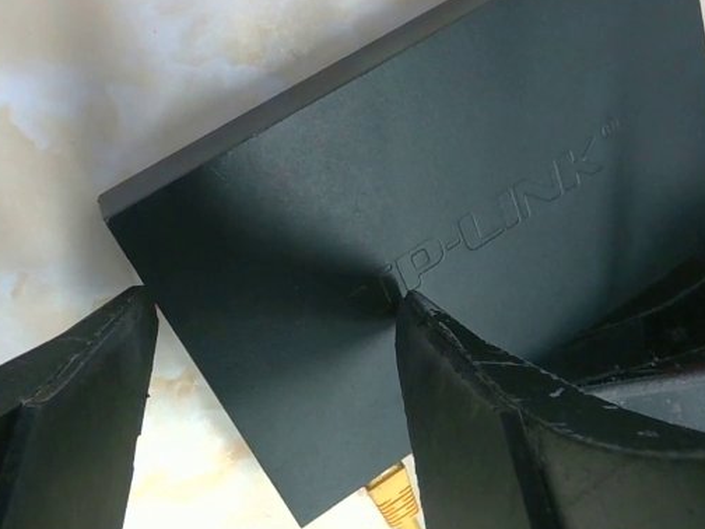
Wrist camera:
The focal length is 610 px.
Query: Is the switch at pixel column 451, row 172 at a distance of less than 0.094 m from the tips of the gripper fingers?
[a] No [b] Yes
Result: [b]
Query: Quick one: depth of the yellow plug at pixel column 395, row 503?
[a] 0.65 m [b] 0.34 m [c] 1.23 m [d] 0.18 m
Result: [d]
Query: Test item: indicate whether the yellow plug at pixel column 395, row 503 is located left or right of the gripper.
[a] left [b] right
Result: [b]
